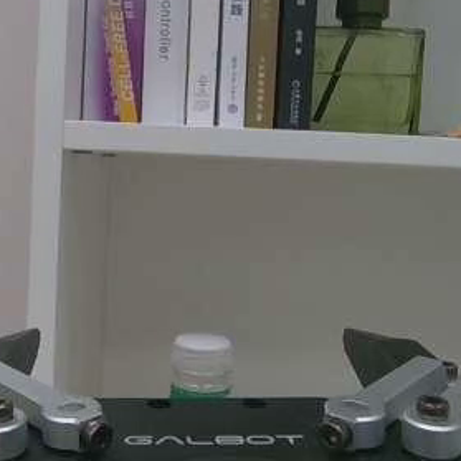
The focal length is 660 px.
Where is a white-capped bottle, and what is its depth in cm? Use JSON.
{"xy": [202, 365], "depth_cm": 42.5}
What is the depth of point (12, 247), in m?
0.659
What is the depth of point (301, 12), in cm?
44.3
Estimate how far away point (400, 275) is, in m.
0.633
